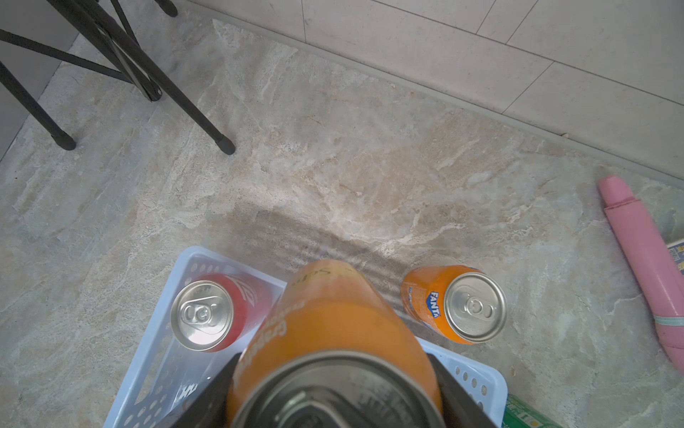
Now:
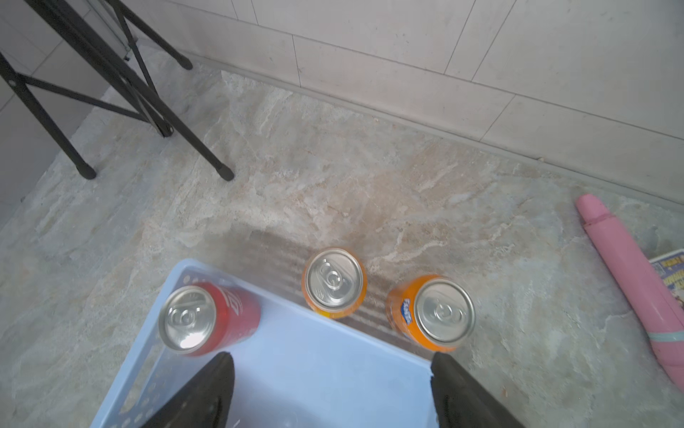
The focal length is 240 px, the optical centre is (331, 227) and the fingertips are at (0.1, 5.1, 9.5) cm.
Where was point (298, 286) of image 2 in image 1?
[310, 270]
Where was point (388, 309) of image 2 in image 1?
[404, 294]
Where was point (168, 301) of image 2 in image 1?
[179, 296]
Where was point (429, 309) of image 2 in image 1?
[459, 303]
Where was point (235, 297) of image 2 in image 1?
[250, 288]
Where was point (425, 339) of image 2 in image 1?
[454, 333]
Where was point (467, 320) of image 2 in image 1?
[497, 315]
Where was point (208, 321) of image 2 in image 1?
[225, 317]
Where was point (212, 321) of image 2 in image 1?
[230, 316]
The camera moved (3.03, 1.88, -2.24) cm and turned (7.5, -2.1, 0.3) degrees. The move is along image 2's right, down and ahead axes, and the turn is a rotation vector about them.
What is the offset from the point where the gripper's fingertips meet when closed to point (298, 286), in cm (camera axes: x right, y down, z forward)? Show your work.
Match in image 1: (310, 270)
Lens distortion: small
Without the rotation = (310, 270) rotated by (-7.5, 2.1, -0.3) degrees = (319, 303)
Shift in x = 319 - 298 = 21 px
Pixels from centre = 319 - 331 = -12 px
Depth = (focal length × move right - pixels from centre × move ahead) / shift = (240 × 3.03 - (-12) × (-2.24)) / 21 = (727.2 - 26.88) / 21 = 700.32 / 21 = 33.3 cm
Right of the camera ≈ -4.5 cm
Down from the camera ≈ 7.6 cm
Offset = (right, down, depth) - fingertips = (-4.5, 7.6, 33.3) - (0.1, 5.1, 9.5) = (-4.6, 2.5, 23.8) cm
If I closed now, would that point be between the fingertips? no
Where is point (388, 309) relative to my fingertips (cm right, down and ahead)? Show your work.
Match in image 1: (404, 294)
Lens distortion: small
Without the rotation = (404, 294) rotated by (-7.5, 2.1, -0.3) degrees = (418, 330)
Shift in x = 418 - 388 = 30 px
Pixels from centre = 418 - 331 = 87 px
Depth = (focal length × move right - pixels from centre × move ahead) / shift = (240 × 3.03 - 87 × (-2.24)) / 30 = (727.2 - (-194.88)) / 30 = 922.08 / 30 = 30.7 cm
Right of the camera ≈ 7.3 cm
Down from the camera ≈ 9.8 cm
Offset = (right, down, depth) - fingertips = (7.3, 9.8, 30.7) - (0.1, 5.1, 9.5) = (7.2, 4.7, 21.2) cm
If I closed now, would that point be between the fingertips? no
